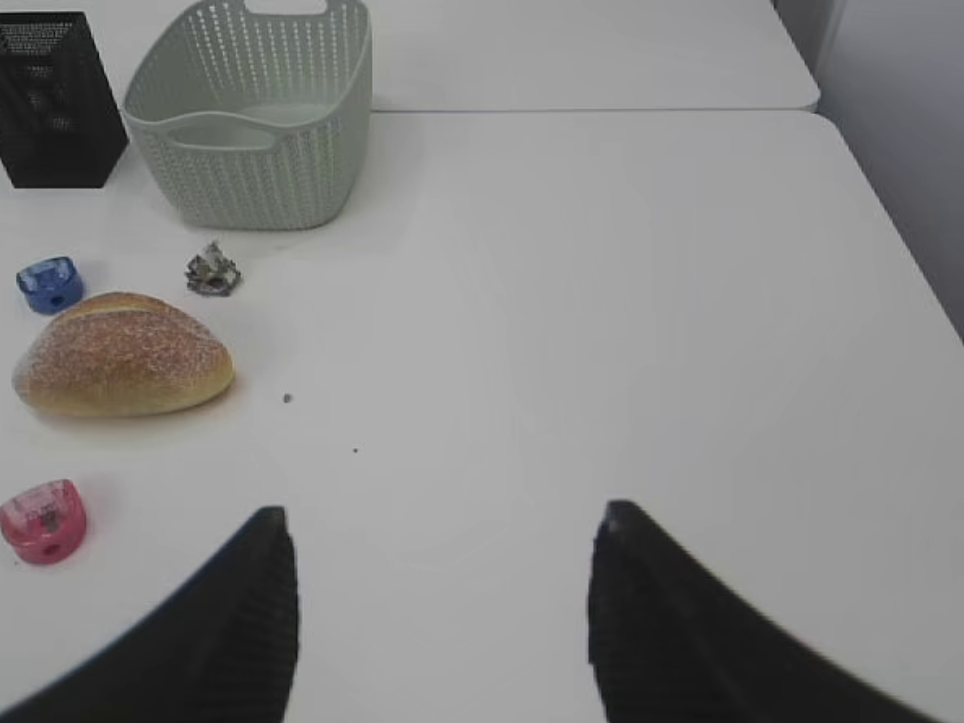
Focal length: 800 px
**Question:** From the wrist camera, does the pink sharpener show up left or right of the gripper? Reply in plain English.
**Answer:** Going by the photo, left.

**Question:** Measure the gap from the fingertips to the bread. Reply in plain English.
**Answer:** 0.346 metres away.

**Question:** Estimate the distance between the camera and the pink sharpener. Reply in plain English.
**Answer:** Roughly 0.398 metres from the viewpoint.

